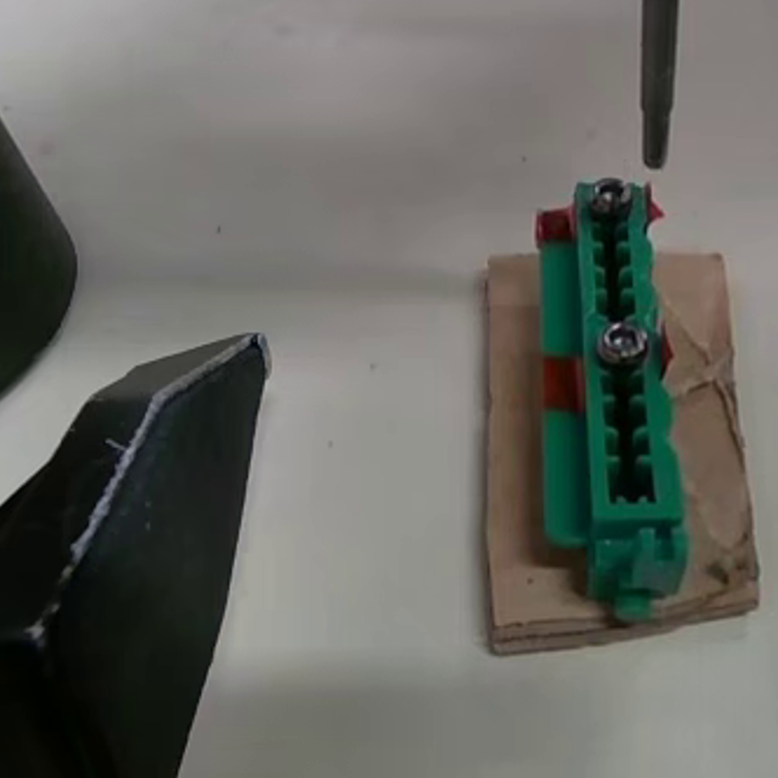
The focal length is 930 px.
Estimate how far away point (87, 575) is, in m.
0.061
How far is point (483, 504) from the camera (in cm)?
10.2
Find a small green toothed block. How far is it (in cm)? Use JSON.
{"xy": [612, 483], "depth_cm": 8.9}
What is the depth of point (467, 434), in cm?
10.8
